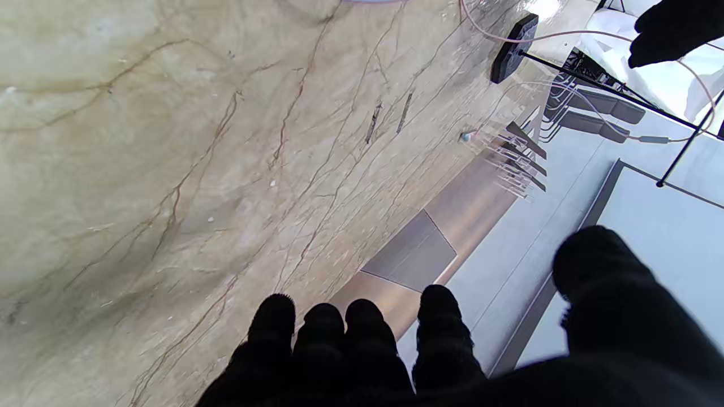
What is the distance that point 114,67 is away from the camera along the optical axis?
0.396 feet

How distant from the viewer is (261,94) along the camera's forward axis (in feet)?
0.589

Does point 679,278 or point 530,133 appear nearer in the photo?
point 679,278

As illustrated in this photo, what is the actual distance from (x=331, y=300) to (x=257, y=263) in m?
0.311

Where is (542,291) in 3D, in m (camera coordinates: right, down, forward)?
(0.370, 0.181, 0.629)

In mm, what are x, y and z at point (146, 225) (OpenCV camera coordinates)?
(-122, 12, 173)

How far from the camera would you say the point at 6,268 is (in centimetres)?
13.2

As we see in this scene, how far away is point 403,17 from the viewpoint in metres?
0.233

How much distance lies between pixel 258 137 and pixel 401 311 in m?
0.471

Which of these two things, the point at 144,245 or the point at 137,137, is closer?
the point at 137,137

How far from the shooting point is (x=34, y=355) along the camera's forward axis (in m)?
0.168

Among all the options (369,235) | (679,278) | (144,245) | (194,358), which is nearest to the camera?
(144,245)

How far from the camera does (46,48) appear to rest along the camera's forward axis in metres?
0.103

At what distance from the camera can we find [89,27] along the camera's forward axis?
10.8cm

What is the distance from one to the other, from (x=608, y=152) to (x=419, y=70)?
96.4 centimetres

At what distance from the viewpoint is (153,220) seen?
0.175 m

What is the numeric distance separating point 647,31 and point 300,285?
1.486ft

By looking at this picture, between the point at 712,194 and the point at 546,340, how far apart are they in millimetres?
776

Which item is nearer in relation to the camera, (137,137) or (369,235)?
(137,137)

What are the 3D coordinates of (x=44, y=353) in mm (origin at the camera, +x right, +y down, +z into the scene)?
(-181, 85, 172)

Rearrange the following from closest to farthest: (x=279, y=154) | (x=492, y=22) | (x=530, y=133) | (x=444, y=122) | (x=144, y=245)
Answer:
(x=144, y=245) → (x=279, y=154) → (x=492, y=22) → (x=444, y=122) → (x=530, y=133)

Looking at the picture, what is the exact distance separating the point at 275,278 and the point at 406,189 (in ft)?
0.799

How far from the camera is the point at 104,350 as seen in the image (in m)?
0.206
